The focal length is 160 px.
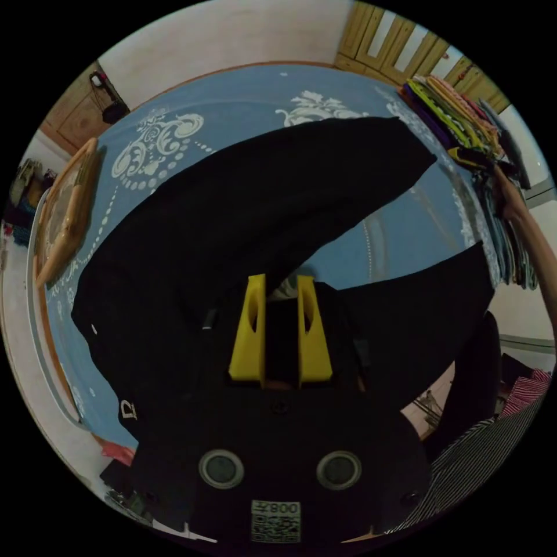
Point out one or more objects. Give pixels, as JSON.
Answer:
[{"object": "black pants", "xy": [279, 197]}, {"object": "blue patterned bed cover", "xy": [232, 98]}]

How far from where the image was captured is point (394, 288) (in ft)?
0.785

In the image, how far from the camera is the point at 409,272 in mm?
243

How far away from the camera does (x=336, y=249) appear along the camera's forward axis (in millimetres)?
242

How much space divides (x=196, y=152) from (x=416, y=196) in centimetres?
48.1

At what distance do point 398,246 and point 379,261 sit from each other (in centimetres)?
5.7

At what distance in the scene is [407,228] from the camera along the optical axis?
25.3 cm

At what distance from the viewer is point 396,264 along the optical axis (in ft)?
0.803

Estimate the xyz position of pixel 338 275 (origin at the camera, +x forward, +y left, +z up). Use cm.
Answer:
(23.8, -8.6, 1.4)

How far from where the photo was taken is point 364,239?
0.246 m

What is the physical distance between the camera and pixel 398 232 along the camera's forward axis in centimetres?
25.1

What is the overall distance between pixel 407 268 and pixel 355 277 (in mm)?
113

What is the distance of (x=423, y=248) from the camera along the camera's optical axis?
25.1cm

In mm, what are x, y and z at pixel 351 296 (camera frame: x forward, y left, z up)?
(235, -107, -18)

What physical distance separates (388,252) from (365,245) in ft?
0.157
